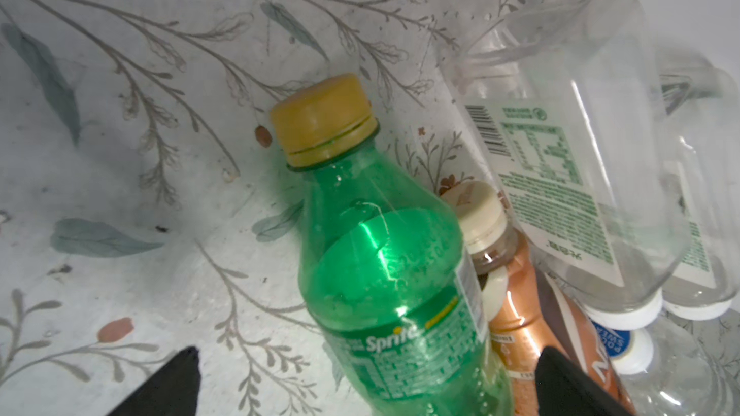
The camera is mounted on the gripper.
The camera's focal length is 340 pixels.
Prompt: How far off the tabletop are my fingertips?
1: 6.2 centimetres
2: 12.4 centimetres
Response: 1

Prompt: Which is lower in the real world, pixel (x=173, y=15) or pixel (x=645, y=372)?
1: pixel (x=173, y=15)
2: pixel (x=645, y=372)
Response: 1

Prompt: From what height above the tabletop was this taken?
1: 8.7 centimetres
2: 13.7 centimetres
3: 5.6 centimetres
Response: 2

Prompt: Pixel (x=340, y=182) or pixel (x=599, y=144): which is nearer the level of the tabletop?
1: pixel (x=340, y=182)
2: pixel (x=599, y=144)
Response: 1

